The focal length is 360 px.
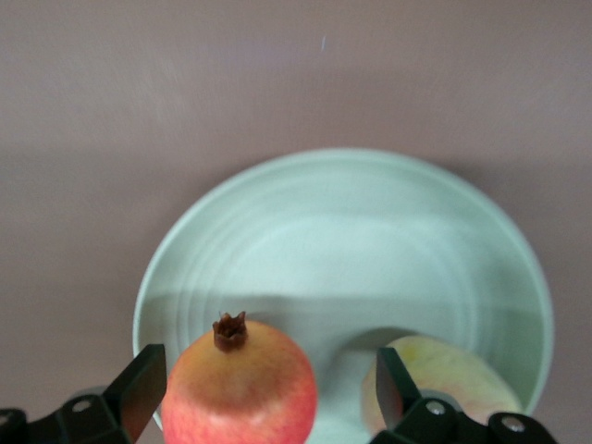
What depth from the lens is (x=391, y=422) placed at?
0.12 m

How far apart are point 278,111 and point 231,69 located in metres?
0.03

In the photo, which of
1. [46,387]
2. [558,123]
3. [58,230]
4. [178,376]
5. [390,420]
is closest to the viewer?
[390,420]

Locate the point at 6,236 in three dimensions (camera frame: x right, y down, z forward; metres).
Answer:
(-0.178, 0.008, 0.216)

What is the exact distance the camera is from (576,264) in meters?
0.21

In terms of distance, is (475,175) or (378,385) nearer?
(378,385)

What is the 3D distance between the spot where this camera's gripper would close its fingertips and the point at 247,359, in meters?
0.01

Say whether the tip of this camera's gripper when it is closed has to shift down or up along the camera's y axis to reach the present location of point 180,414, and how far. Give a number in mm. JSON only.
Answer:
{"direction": "down", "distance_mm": 24}

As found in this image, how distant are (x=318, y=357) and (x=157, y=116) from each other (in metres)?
0.17

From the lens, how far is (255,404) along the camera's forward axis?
0.501ft

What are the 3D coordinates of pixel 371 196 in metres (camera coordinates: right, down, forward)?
(0.041, -0.015, 0.199)

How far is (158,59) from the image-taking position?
0.19m

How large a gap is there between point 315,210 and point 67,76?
15.5cm

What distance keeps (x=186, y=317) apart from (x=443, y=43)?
0.689ft

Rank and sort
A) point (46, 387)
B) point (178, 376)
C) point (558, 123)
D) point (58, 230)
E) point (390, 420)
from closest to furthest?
point (390, 420) → point (178, 376) → point (558, 123) → point (58, 230) → point (46, 387)

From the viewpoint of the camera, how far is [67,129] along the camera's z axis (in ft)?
0.66

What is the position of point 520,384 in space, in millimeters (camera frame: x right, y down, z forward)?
(129, 93, 206)

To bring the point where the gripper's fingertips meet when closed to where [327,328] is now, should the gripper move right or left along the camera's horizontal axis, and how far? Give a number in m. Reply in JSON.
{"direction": "right", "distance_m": 0.029}

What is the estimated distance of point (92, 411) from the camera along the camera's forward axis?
103mm

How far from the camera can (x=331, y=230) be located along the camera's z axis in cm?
20.6

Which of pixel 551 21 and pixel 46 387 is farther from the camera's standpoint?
pixel 46 387

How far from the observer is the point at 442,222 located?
200 mm

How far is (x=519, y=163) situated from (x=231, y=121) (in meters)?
0.16

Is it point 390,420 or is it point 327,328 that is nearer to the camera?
point 390,420

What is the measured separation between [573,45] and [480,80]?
49 mm

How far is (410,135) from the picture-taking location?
0.20m

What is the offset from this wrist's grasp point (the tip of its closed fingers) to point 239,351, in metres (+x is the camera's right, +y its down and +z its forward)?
(-0.017, 0.000, 0.005)
